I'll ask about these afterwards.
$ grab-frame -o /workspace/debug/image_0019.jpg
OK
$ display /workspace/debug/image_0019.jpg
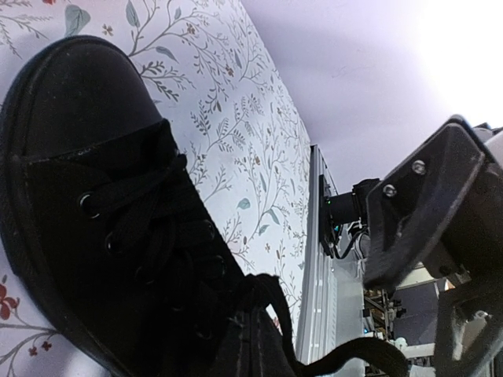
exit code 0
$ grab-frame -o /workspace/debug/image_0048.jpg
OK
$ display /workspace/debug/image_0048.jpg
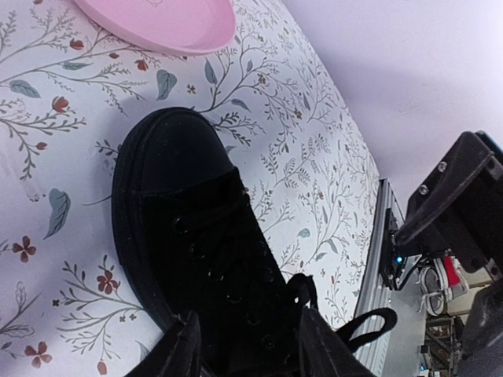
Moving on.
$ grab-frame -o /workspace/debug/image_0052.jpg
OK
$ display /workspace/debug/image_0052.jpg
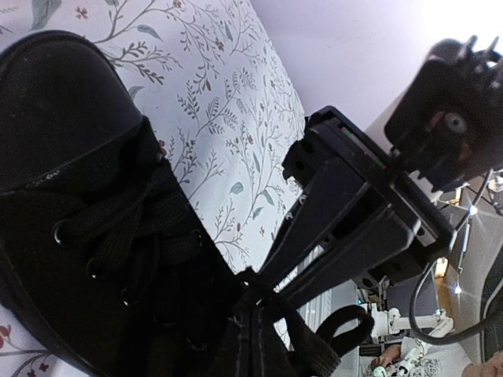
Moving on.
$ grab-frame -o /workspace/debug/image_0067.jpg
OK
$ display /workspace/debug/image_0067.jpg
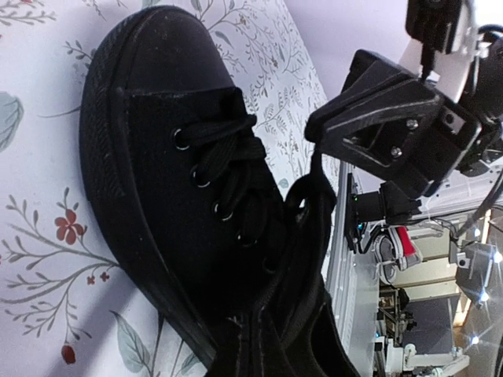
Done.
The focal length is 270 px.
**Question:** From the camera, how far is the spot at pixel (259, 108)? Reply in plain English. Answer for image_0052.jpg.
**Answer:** I'd estimate 34.0 cm.

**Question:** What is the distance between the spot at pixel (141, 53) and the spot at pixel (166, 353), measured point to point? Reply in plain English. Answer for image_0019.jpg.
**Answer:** Looks like 18.8 cm.

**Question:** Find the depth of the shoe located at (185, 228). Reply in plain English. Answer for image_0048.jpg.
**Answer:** Its depth is about 13.3 cm.

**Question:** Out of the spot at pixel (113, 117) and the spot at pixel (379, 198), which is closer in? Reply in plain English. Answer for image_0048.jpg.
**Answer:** Looks like the spot at pixel (113, 117).

